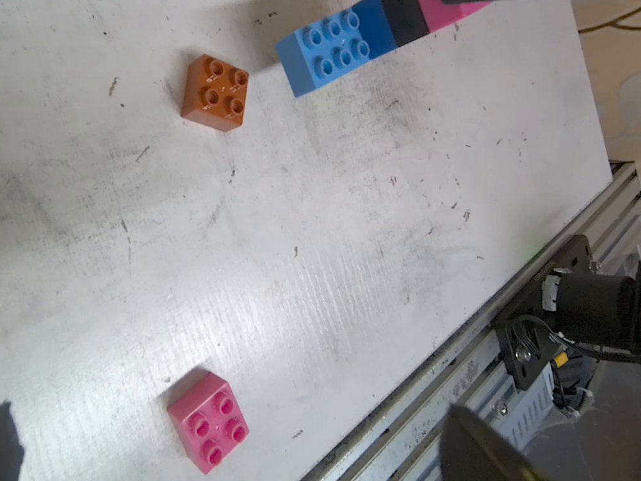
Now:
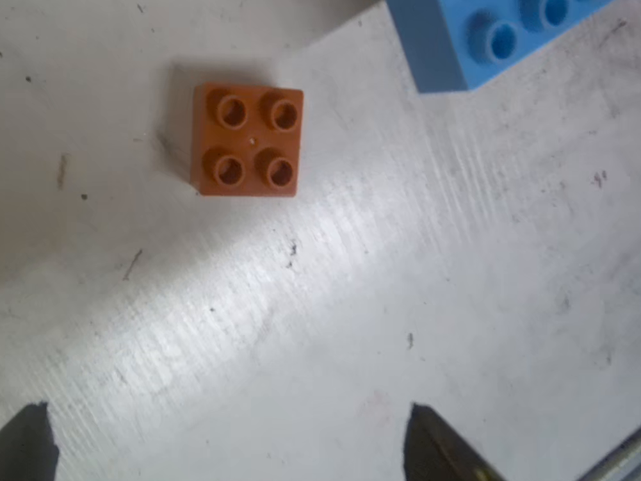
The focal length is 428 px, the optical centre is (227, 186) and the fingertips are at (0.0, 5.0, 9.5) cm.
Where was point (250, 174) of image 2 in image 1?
[222, 103]
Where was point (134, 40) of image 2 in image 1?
[162, 32]
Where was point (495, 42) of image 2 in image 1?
[324, 68]
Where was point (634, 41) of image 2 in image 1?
[403, 112]
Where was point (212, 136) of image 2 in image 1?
[204, 80]
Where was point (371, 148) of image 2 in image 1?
[277, 126]
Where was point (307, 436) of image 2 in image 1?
[233, 303]
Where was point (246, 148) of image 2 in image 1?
[220, 90]
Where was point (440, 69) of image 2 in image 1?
[304, 80]
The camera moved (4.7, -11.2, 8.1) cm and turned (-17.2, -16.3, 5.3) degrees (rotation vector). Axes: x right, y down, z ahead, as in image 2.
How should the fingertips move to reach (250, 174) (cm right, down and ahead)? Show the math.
Match in image 1: (222, 103)
Lens distortion: small
With the camera's turn undone = (222, 103) rotated by (17.2, 16.3, -5.3) degrees = (339, -56)
Shift in y = -56 − 174 = -230 px
Pixels from centre = -56 − 186 = -242 px
Depth = (focal length × move down − pixels from centre × move ahead) ÷ shift = (428 × (-11.2) − (-242) × 8.1) ÷ (-230) = (-4793.6 − (-1960.2)) ÷ (-230) = -2833.4 ÷ (-230) = 12.3 cm
Right of the camera = (x − centre x) × depth ÷ focal length = (250 − 227) × 12.3 ÷ 428 = 0.7 cm
Down from the camera = (y − centre y) × depth ÷ focal length = (174 − 186) × 12.3 ÷ 428 = -0.3 cm
Offset = (right, down, depth) − fingertips = (0.7, -0.3, 12.3) − (0.0, 5.0, 9.5) = (0.7, -5.3, 2.8) cm
Is that point where the fingertips would close? no
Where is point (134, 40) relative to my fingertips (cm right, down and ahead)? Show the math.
Match in image 1: (162, 32)
Lens distortion: small
With the camera's turn undone = (162, 32) rotated by (17.2, 16.3, -5.3) degrees = (262, -132)
Shift in y = -132 − 40 = -172 px
Pixels from centre = -132 − 186 = -318 px
Depth = (focal length × move down − pixels from centre × move ahead) ÷ shift = (428 × (-11.2) − (-318) × 8.1) ÷ (-172) = (-4793.6 − (-2575.8)) ÷ (-172) = -2217.8 ÷ (-172) = 12.9 cm
Right of the camera ≈ -2.8 cm
Down from the camera ≈ -4.1 cm
Offset = (right, down, depth) − fingertips = (-2.8, -4.1, 12.9) − (0.0, 5.0, 9.5) = (-2.8, -9.1, 3.4) cm
Is that point where the fingertips would close? no
